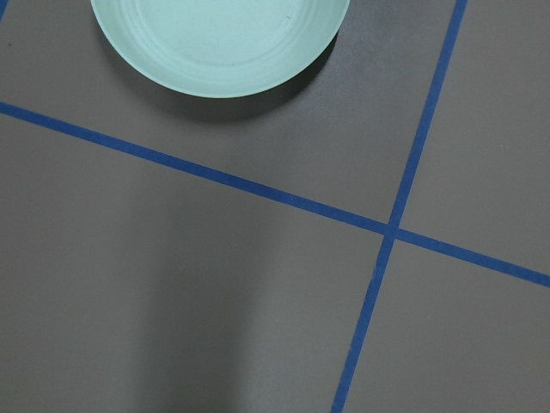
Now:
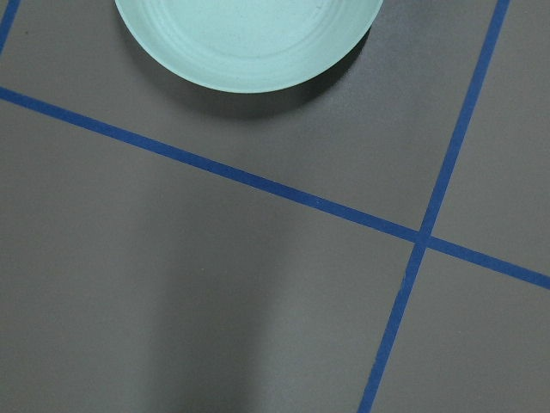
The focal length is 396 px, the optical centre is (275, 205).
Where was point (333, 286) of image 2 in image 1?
[309, 278]
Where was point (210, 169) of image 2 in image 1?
[190, 170]
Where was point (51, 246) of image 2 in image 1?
[38, 248]
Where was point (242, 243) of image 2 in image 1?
[222, 240]
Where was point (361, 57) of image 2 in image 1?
[329, 62]
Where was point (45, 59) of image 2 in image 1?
[29, 70]
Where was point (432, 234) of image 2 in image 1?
[400, 226]
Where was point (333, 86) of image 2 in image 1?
[304, 90]
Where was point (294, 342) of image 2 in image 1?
[274, 333]
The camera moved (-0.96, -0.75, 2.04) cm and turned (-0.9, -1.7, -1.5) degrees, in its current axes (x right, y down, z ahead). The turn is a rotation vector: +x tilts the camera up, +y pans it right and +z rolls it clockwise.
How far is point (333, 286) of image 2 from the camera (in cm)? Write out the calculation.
In image 1: (309, 278)
Lens distortion: small
Corrected for the turn = (309, 278) rotated by (0.9, 1.7, 1.5) degrees = (319, 273)
Shift in x = 319 − 333 = -14 px
Pixels from centre = 319 − 275 = 44 px
Depth = (focal length × move right − pixels from centre × move ahead) / shift = (396 × (-0.96) − 44 × 2.04) / (-14) = (-380.16 − 89.76) / (-14) = -469.92 / (-14) = 33.6 cm
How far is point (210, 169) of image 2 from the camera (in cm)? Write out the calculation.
In image 1: (190, 170)
Lens distortion: small
Corrected for the turn = (190, 170) rotated by (0.9, 1.7, 1.5) degrees = (203, 162)
Shift in x = 203 − 210 = -7 px, too small to triangulate
Estimated depth ≈ 33.9 cm
